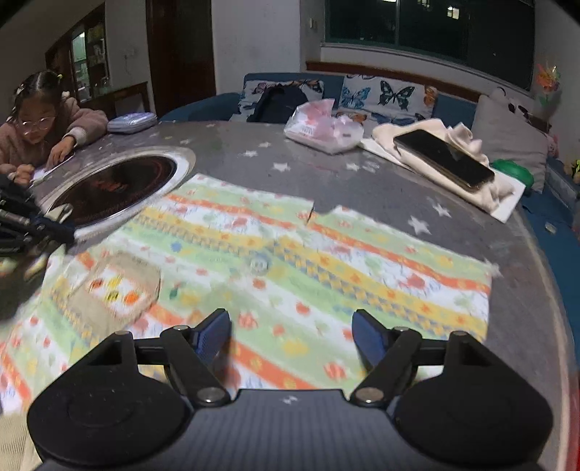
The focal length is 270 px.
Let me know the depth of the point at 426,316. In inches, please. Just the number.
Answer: 6.0
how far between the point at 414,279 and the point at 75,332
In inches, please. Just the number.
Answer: 9.4
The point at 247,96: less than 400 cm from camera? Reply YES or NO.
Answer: YES
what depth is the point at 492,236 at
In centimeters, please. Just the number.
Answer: 23.6
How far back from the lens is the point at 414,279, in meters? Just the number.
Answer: 0.179
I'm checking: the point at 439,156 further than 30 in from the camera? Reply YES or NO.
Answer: NO
